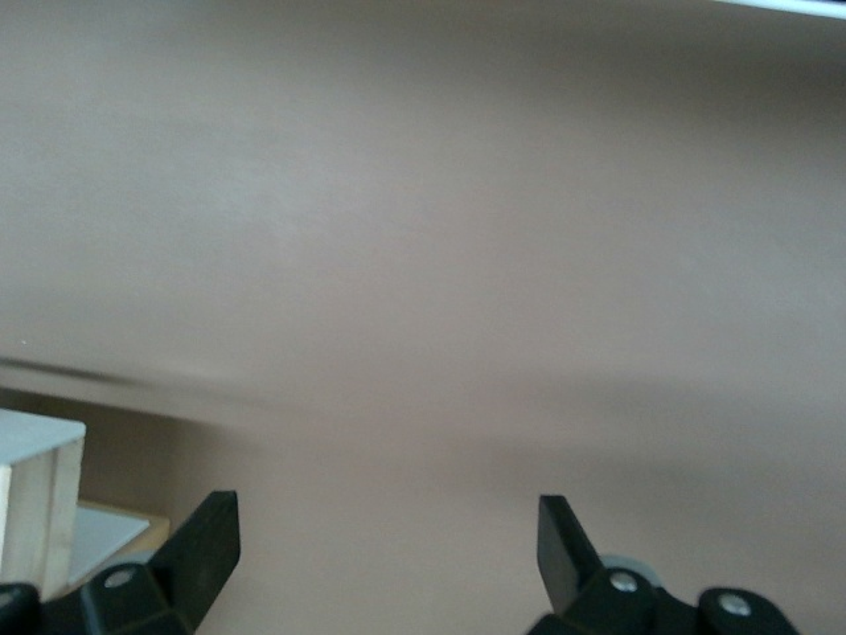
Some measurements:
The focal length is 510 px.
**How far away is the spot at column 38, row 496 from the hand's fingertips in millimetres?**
approximately 319 mm

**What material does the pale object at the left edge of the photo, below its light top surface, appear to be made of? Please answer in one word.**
Wood

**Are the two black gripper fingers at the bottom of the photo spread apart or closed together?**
Spread apart

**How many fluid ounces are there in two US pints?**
32 fluid ounces

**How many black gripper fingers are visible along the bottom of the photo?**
Two fingers

